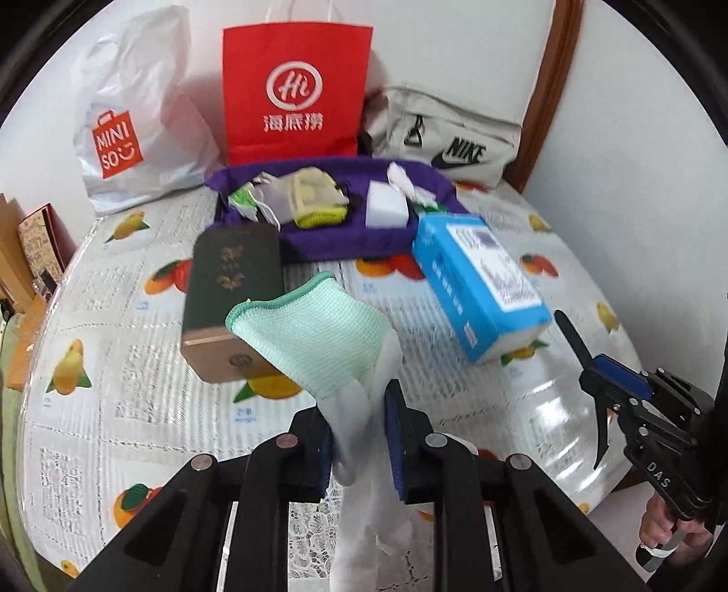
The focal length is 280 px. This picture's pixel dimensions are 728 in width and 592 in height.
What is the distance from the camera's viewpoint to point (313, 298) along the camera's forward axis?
14.2cm

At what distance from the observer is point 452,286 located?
0.255 metres

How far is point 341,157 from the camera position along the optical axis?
0.400m

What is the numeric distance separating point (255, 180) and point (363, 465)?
1.210 feet

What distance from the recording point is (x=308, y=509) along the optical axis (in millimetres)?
157

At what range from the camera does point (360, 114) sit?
376 millimetres

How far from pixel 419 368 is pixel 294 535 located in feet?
0.557

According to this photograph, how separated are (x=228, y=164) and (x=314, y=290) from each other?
423 millimetres

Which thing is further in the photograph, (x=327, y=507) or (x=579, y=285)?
(x=579, y=285)

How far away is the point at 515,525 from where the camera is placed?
0.045 m

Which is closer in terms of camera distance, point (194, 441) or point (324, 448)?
point (324, 448)

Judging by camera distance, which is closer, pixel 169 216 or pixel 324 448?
pixel 324 448

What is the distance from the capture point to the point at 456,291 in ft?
0.820

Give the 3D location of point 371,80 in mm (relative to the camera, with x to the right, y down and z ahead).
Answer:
(23, -475, 415)

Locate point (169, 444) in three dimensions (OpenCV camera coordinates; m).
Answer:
(-0.146, 0.098, 0.162)

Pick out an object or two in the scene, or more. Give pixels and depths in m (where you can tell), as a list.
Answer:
- purple cloth tray (337, 232): 0.276 m
- blue box (478, 278): 0.235 m
- white plastic bag (137, 109)
- red paper bag (296, 91): 0.320 m

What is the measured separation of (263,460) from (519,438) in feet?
0.766

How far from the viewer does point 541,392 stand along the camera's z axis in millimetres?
237
